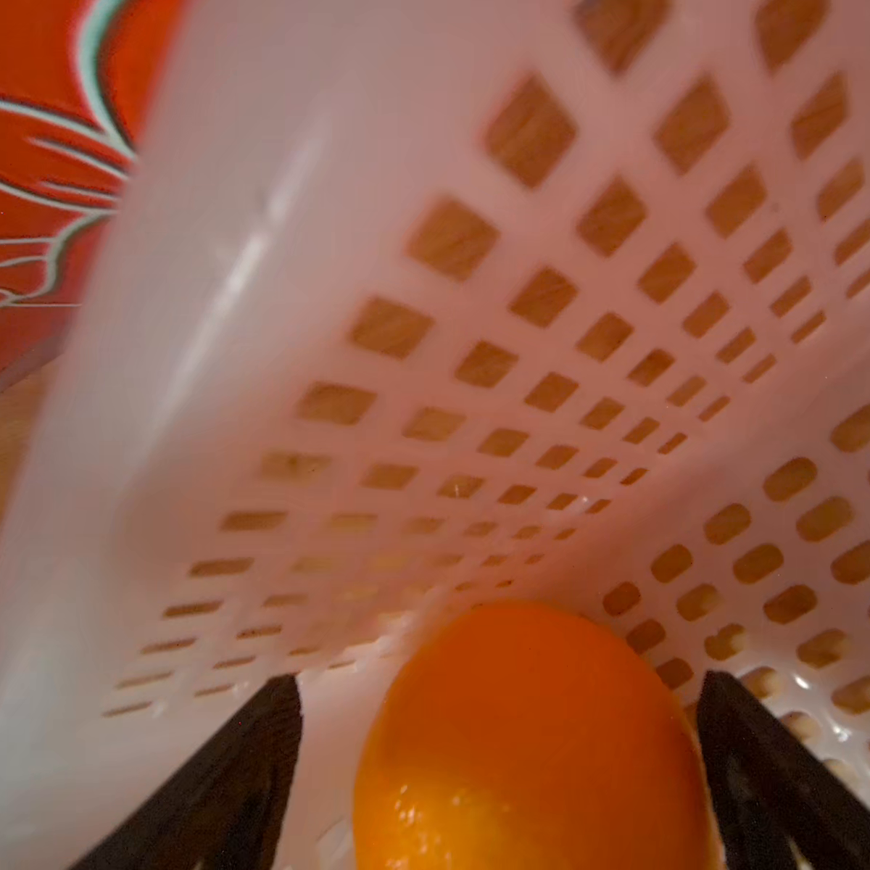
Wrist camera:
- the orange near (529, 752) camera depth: 0.083 meters.
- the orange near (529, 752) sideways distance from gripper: Right: 0.004 meters.
